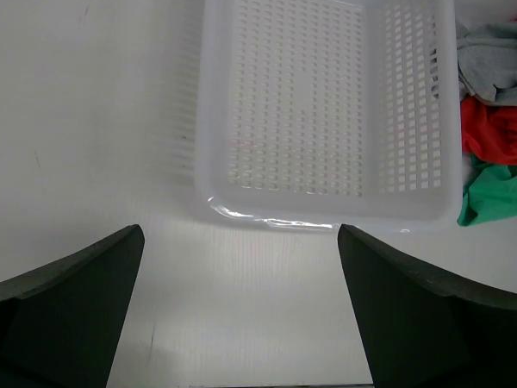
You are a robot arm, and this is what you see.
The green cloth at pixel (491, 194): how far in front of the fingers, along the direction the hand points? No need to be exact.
About 0.20m.
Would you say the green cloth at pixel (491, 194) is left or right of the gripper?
Should be right.
